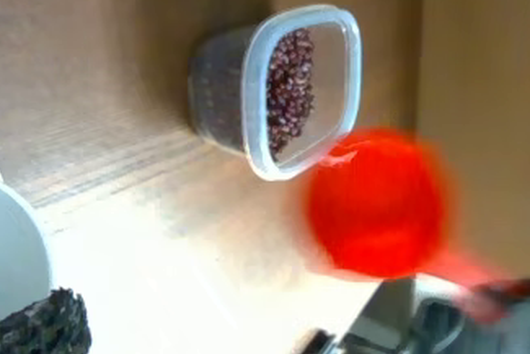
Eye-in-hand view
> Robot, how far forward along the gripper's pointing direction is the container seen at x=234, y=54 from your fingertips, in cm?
~27.7 cm
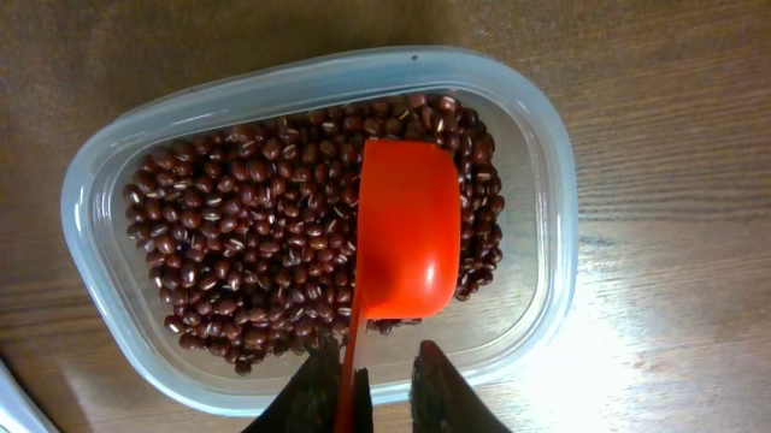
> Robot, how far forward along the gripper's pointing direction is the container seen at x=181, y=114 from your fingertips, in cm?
~4.3 cm
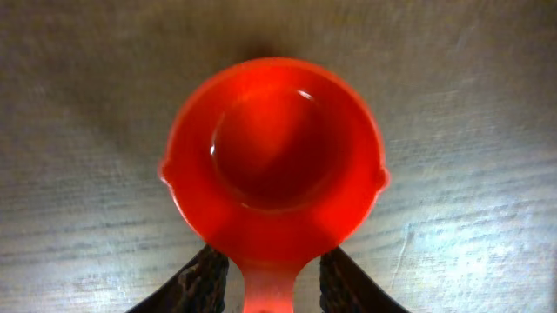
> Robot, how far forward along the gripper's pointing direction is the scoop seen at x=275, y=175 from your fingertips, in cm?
~2.1 cm
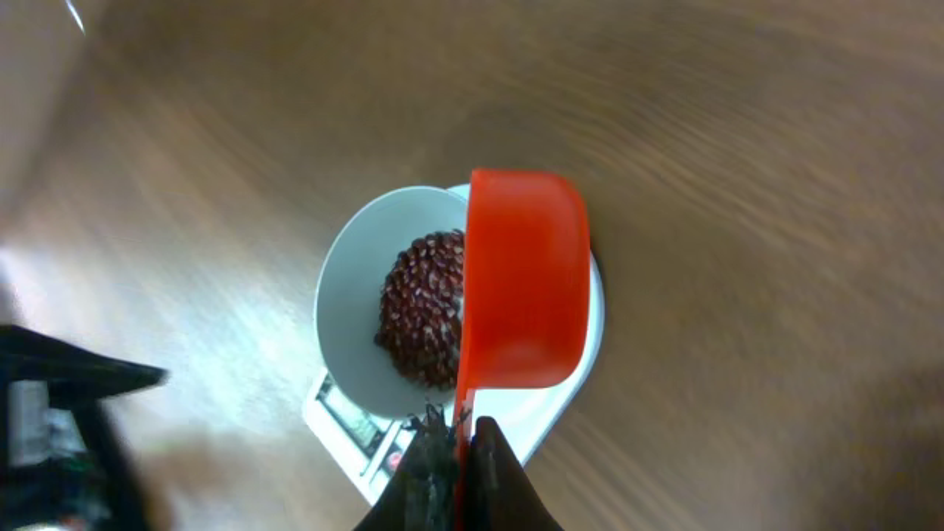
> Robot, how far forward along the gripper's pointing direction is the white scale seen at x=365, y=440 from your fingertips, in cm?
~17.1 cm
